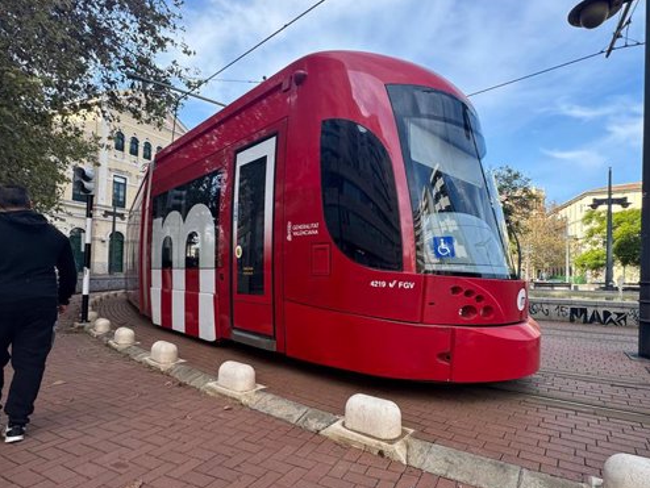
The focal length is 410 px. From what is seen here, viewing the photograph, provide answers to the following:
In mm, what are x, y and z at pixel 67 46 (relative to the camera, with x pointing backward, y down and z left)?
(-7966, -3458, 4488)

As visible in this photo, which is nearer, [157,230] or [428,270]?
[428,270]

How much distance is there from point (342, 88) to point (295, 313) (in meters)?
2.56

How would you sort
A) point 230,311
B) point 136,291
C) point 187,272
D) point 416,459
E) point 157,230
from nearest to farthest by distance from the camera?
point 416,459 → point 230,311 → point 187,272 → point 157,230 → point 136,291

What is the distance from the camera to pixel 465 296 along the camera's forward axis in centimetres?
388

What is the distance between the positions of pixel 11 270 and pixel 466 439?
3780 mm

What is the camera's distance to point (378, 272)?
4.09 metres

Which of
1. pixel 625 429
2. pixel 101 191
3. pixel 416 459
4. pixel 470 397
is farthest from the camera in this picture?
pixel 101 191

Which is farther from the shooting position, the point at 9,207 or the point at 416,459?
the point at 9,207

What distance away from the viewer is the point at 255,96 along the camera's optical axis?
19.0ft

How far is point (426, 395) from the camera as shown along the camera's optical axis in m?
4.37

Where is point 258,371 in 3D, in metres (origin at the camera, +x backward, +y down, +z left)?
(-5.44, 1.68, 0.85)

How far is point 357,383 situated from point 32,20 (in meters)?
6.94

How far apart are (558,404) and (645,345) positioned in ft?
11.4

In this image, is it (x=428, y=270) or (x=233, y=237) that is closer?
(x=428, y=270)

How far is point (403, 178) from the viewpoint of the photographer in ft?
13.4

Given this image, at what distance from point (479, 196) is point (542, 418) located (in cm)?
233

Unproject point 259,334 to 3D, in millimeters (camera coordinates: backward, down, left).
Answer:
(-5412, 1187, 825)

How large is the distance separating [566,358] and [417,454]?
4.71 metres

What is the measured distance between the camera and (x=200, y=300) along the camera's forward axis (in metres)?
6.74

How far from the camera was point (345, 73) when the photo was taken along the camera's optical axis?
463cm

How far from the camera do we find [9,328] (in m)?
3.33

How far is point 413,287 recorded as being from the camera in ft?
12.8
